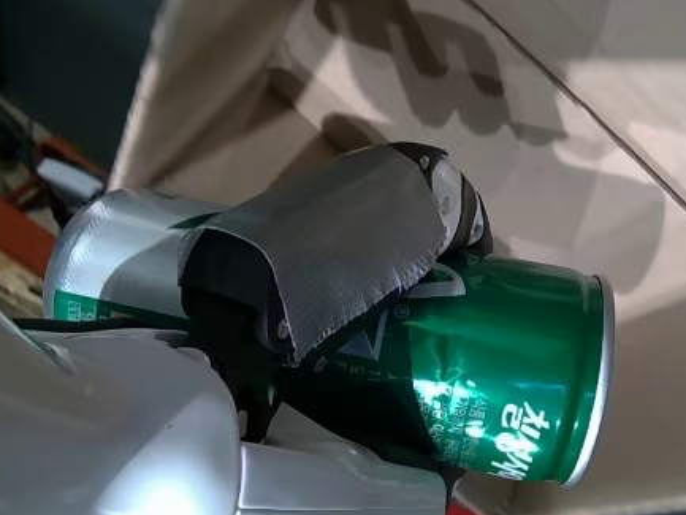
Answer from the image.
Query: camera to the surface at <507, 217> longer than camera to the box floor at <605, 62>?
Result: yes
